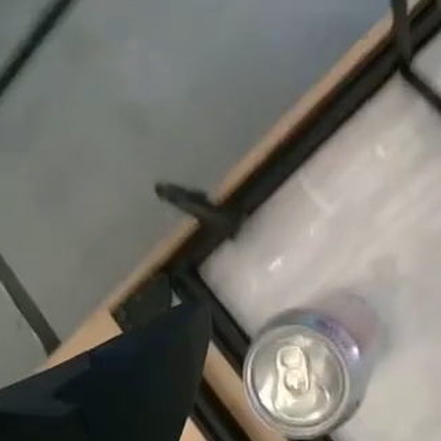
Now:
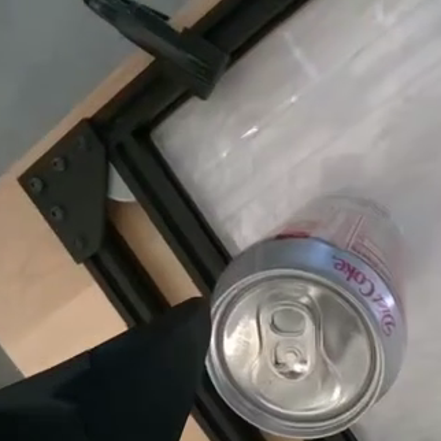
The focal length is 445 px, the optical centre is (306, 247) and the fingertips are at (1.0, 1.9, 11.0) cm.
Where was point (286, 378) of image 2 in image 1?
[292, 395]
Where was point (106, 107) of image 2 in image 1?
[166, 254]
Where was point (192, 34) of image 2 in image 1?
[223, 205]
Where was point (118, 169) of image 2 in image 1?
[178, 294]
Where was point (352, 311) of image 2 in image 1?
[329, 350]
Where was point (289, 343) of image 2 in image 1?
[293, 371]
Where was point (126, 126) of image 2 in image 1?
[182, 265]
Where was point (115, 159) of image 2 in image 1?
[176, 288]
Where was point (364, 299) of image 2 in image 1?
[336, 341]
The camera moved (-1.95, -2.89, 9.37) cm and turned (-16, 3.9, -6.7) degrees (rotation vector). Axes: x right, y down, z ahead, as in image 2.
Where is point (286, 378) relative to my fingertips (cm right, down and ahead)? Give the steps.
Match in image 1: (292, 395)
Lens distortion: small
Without the rotation = (292, 395) rotated by (16, -3.9, 6.7) degrees = (254, 262)
Disparity in y = 262 − 378 = -116 px
Pixels from centre = 262 − 247 = 15 px
Depth = (focal length × move down − pixels from centre × move ahead) ÷ disparity = (445 × (-2.89) − 15 × 9.37) ÷ (-116) = (-1286.05 − 140.55) ÷ (-116) = -1426.6 ÷ (-116) = 12.3 cm
Right of the camera = (x − centre x) × depth ÷ focal length = (286 − 306) × 12.3 ÷ 445 = -0.6 cm
Down from the camera = (y − centre y) × depth ÷ focal length = (378 − 247) × 12.3 ÷ 445 = 3.6 cm
From the fingertips = (right, down, depth) − fingertips = (-0.6, 3.6, 12.3) − (1.0, 1.9, 11.0) = (-1.6, 1.7, 1.3) cm
Between the fingers? no
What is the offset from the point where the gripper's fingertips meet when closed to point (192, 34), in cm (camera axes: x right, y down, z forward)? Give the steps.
Match in image 1: (223, 205)
Lens distortion: small, but there's too little parallax to triangulate reliably
Depth by eye ≈ 21.4 cm
Right of the camera = (x − centre x) × depth ÷ focal length = (192 − 306) × 21.4 ÷ 445 = -5.5 cm
Down from the camera = (y − centre y) × depth ÷ focal length = (34 − 247) × 21.4 ÷ 445 = -10.2 cm
From the fingertips = (right, down, depth) − fingertips = (-5.5, -10.2, 21.4) − (1.0, 1.9, 11.0) = (-6.5, -12.1, 10.4) cm
Between the fingers? no
